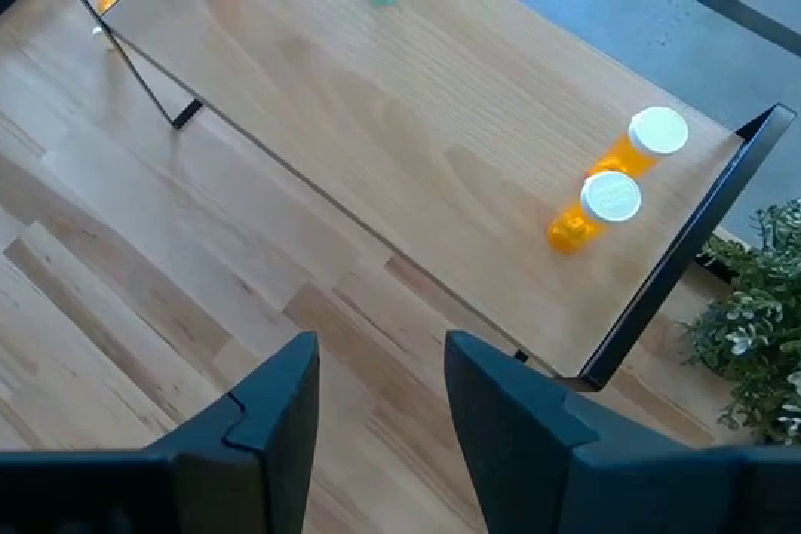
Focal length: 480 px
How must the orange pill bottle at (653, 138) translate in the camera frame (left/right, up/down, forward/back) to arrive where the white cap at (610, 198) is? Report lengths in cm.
Left: 2.7 cm, down: 3.2 cm, back: 0.9 cm.
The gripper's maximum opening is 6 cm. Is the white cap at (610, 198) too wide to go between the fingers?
No.
